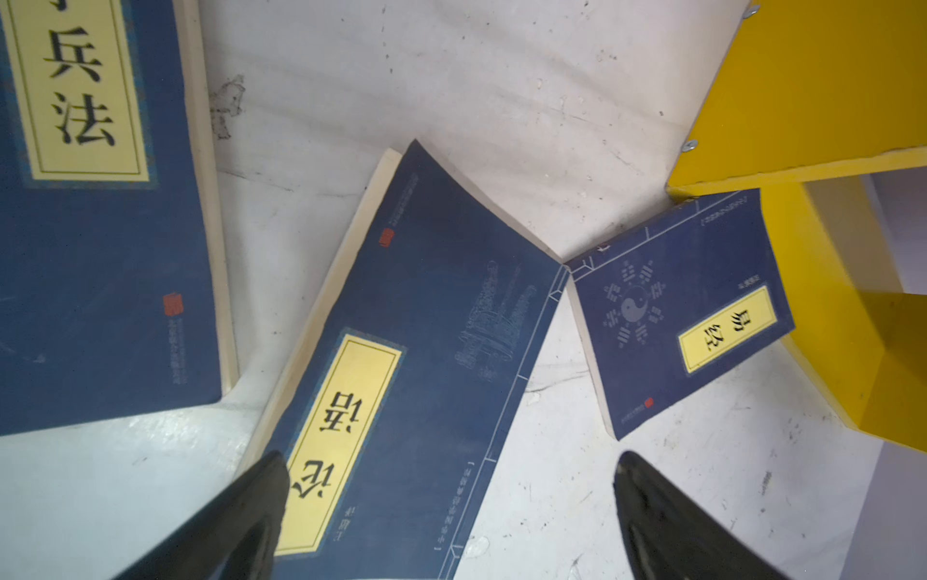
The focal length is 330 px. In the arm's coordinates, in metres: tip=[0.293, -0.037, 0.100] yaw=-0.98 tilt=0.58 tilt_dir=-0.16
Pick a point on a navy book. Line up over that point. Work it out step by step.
Navy book: at (387, 417)
Spot straight below the gripper: (394, 394)
Gap right in the picture ≈ -0.003 m
Gap up in the picture ≈ -0.011 m
Picture right, in the arm's axes = (cos(yaw), sin(yaw)) = (cos(-0.98), sin(-0.98)) = (0.557, -0.830)
Picture up, in the arm's axes = (-sin(yaw), cos(yaw)) = (0.830, 0.557)
Move = gap right × picture right + gap up × picture up = -0.003 × (0.557, -0.830) + (-0.011) × (0.830, 0.557) = (-0.011, -0.004) m
New position = tip + move = (0.293, -0.037) + (-0.011, -0.004) = (0.282, -0.041) m
Distance to move = √((-0.011)² + (-0.004)²) = 0.012 m
Lined up before the move (within 0.02 m)? 0.012 < 0.02, so yes
